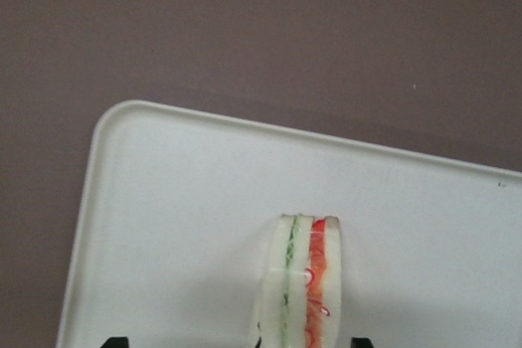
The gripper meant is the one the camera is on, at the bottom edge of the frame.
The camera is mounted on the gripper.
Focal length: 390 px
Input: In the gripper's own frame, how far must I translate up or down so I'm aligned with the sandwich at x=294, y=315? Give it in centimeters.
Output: down: 2.2 centimeters
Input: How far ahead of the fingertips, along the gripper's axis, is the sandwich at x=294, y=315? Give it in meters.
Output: approx. 0.082 meters
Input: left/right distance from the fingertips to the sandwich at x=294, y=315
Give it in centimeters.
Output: right: 2.7 centimeters
